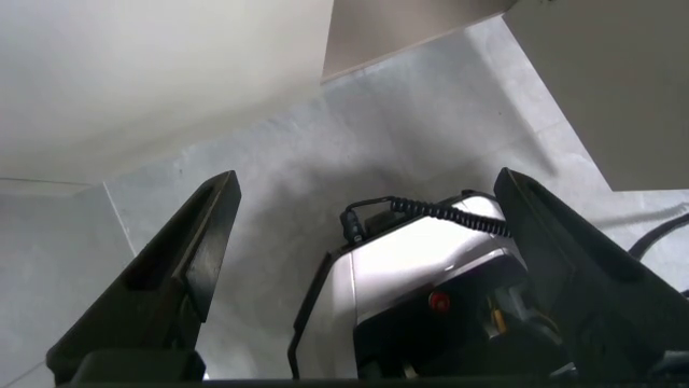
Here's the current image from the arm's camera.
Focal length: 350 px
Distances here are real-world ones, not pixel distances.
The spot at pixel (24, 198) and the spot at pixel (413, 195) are 644mm apart.
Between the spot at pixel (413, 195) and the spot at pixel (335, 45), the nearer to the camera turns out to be the spot at pixel (335, 45).
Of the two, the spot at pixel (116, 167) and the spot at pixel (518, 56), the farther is the spot at pixel (518, 56).
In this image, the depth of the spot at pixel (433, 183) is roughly 753mm.
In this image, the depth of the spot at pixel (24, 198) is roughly 466mm.
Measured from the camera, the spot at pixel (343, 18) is 573mm away.
